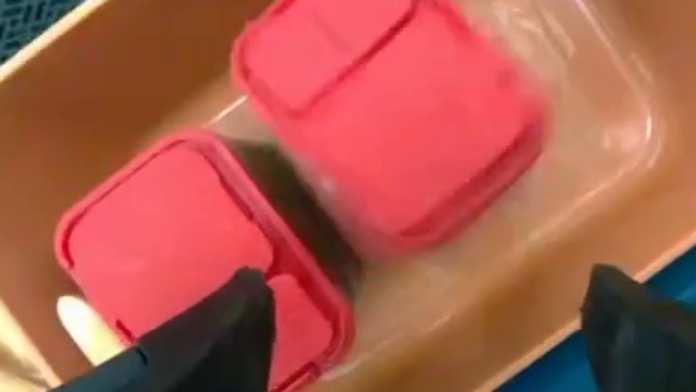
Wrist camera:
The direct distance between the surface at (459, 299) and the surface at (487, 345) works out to 3.1 centimetres.
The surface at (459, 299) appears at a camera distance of 22.0 centimetres.
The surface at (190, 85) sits 20.2 centimetres from the camera.
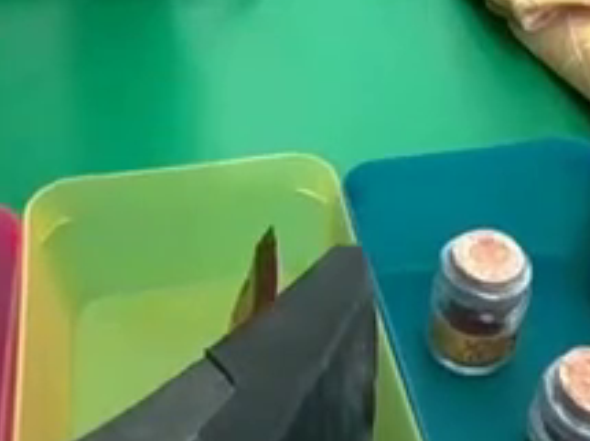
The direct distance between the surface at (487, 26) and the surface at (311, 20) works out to 12.1 centimetres.
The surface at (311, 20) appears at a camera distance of 59.8 centimetres.
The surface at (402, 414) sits 31.4 centimetres from the camera.
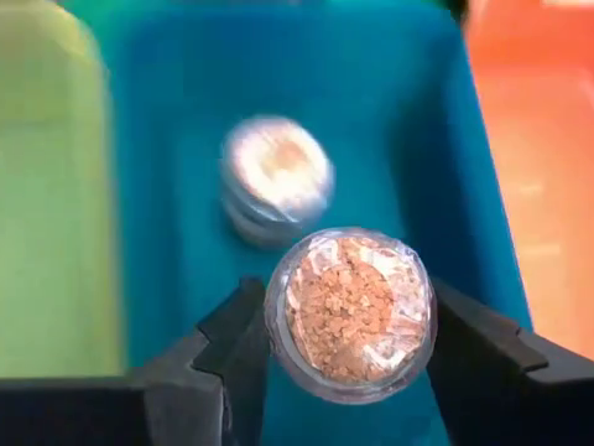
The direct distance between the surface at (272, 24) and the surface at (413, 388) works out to 16.2 centimetres.
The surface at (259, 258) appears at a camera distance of 18.3 centimetres.
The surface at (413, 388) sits 17.7 centimetres from the camera.
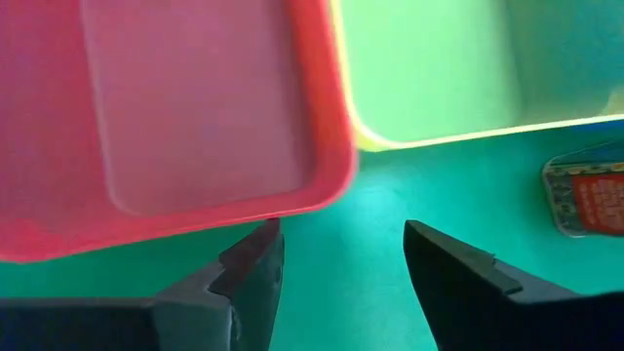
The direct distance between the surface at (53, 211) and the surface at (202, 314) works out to 12.8 centimetres.
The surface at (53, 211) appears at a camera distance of 13.5 centimetres.
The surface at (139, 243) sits 16.1 centimetres from the camera.
